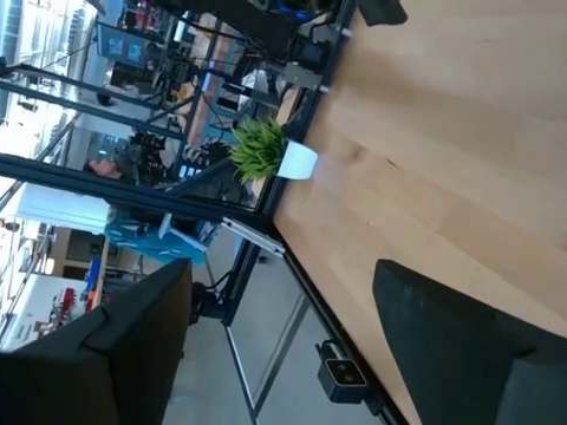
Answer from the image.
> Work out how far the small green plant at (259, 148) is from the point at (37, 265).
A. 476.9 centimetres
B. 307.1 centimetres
A.
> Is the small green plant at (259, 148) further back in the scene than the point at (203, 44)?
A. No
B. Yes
A.
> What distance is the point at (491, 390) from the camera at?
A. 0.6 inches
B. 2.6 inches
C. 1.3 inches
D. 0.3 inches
B.
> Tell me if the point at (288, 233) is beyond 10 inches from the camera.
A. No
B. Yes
B.
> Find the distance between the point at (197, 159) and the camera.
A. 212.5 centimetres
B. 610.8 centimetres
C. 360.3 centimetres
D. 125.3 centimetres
A.
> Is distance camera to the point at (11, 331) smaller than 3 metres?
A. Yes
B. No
B.
